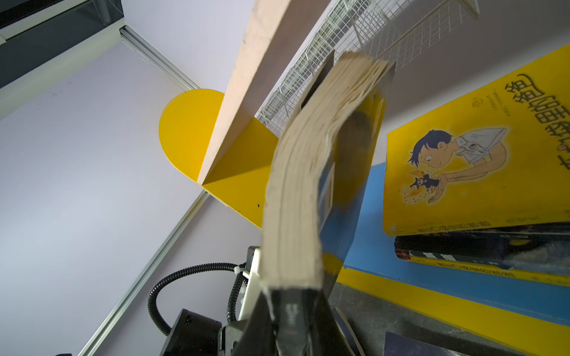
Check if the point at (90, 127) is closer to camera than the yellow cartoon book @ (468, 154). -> nope
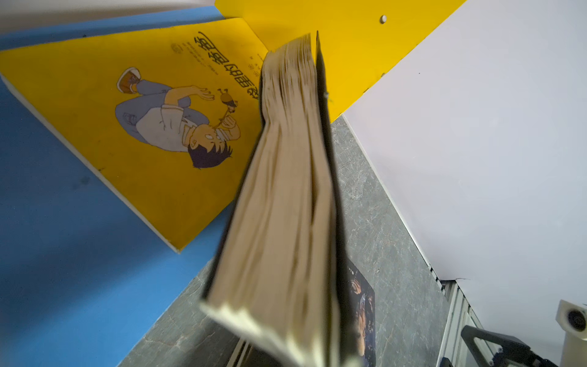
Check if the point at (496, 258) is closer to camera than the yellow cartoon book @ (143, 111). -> nope
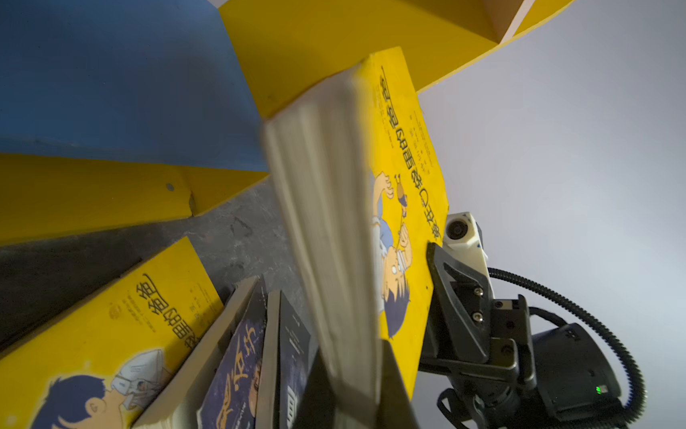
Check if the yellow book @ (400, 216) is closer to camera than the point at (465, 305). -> yep
